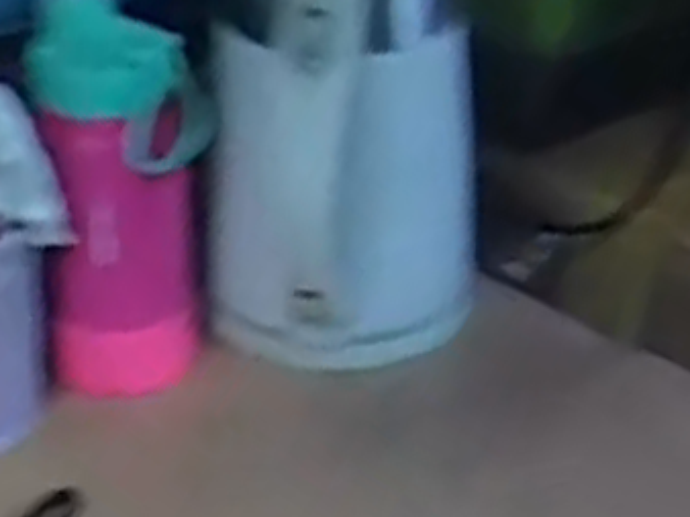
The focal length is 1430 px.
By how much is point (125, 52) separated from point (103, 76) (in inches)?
0.77

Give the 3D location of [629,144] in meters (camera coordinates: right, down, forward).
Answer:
(0.209, -0.084, 1.071)

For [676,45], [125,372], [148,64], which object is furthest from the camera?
[676,45]

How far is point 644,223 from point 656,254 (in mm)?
21

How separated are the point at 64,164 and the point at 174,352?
12.7 centimetres

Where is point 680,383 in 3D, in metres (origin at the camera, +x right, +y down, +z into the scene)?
(0.174, 0.065, 0.755)

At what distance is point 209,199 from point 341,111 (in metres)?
0.107

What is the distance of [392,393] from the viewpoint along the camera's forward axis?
766 mm

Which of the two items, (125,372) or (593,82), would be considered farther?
(593,82)

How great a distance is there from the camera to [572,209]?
3.473ft

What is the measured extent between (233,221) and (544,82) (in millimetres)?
394

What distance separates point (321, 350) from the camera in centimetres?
76.7

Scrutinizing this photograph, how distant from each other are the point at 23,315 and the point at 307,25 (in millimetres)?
198

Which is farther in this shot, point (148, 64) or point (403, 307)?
point (403, 307)

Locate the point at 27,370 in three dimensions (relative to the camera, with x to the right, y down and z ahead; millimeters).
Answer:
(-160, 56, 712)

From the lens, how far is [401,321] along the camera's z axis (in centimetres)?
75.2

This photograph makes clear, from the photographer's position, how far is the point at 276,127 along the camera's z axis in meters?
0.674

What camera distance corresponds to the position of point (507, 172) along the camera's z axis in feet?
3.429

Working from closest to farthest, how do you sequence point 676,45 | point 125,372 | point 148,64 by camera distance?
point 148,64 < point 125,372 < point 676,45

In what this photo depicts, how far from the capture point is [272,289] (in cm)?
75.2

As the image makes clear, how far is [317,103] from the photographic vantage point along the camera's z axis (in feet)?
2.161

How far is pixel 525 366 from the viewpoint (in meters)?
0.761

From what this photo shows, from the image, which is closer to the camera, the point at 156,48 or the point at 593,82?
the point at 156,48
